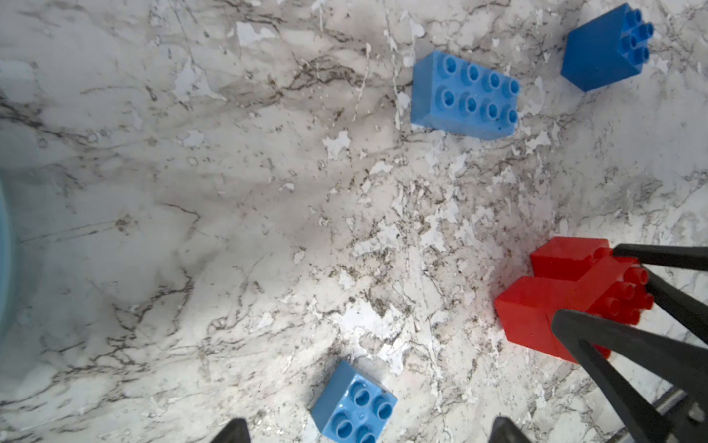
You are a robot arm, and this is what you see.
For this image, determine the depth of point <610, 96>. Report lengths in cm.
It's about 28.0 cm away.
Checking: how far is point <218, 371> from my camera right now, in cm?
15.7 cm, roughly.
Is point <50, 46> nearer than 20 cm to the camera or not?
yes
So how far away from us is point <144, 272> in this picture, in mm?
About 145 mm from the camera.
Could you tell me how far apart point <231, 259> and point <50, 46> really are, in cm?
About 10.0 cm.
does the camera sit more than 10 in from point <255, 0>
no
